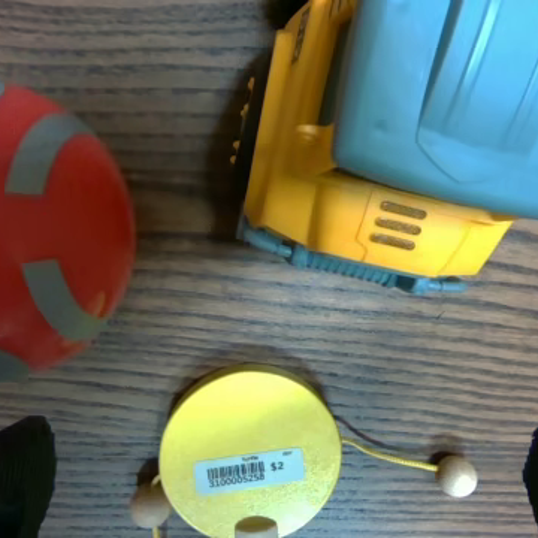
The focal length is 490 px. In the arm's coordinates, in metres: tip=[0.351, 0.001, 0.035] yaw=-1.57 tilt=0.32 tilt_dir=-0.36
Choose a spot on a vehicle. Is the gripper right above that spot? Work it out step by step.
Vehicle: at (429, 109)
Going straight down, the gripper lands at: (274, 373)
Error right in the picture ≈ 0.016 m
Error up in the picture ≈ 0.060 m
Picture right, in the arm's axes = (cos(yaw), sin(yaw)) = (cos(-1.57), sin(-1.57)) = (0.001, -1.000)
Picture up, in the arm's axes = (-sin(yaw), cos(yaw)) = (1.000, 0.001)
Move = error right × picture right + error up × picture up = 0.016 × (0.001, -1.000) + 0.060 × (1.000, 0.001) = (0.060, -0.016) m
Target = tip + move = (0.351, 0.001) + (0.060, -0.016) = (0.411, -0.015) m
Length of the move = √(0.060² + (-0.016)²) = 0.062 m
Lined up (within 0.02 m)? 0.062 ≥ 0.02, so no
